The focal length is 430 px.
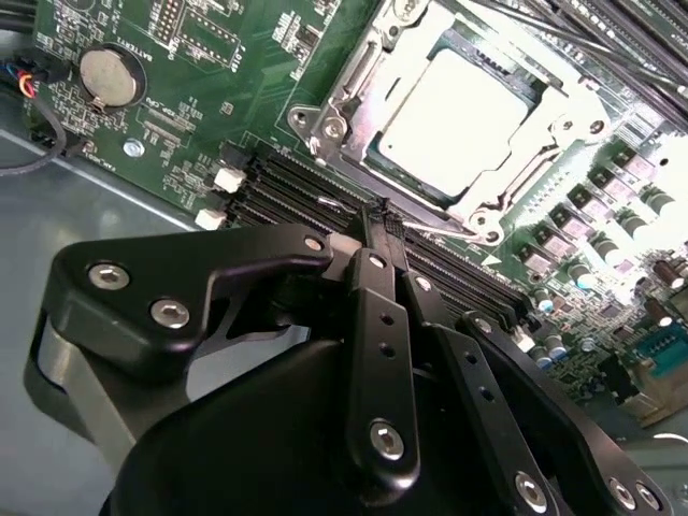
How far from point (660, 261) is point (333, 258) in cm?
15.6

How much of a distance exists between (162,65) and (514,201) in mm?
143

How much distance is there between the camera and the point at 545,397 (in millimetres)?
98

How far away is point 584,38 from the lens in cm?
13.8

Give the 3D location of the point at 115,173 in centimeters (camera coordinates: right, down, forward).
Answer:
(-9.6, -3.5, 17.9)

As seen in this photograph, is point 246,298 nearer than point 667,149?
Yes

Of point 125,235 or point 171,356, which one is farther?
point 125,235

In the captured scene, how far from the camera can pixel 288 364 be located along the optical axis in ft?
0.260

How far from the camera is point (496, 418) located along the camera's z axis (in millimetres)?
78

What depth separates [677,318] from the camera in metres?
0.200

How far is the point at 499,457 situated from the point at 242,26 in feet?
0.486

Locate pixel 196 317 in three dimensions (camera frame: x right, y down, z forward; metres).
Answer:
(-0.025, 0.011, 0.073)

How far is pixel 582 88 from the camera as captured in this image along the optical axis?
14.6 centimetres

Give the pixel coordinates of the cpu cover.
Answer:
(489, 198)

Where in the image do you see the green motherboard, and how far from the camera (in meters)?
[216, 87], 0.157 meters

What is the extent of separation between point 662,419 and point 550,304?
78mm

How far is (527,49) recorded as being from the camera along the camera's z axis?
142mm

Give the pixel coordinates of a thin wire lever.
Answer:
(439,230)

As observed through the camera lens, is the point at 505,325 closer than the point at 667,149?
No

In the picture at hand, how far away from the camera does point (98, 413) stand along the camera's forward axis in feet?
0.218
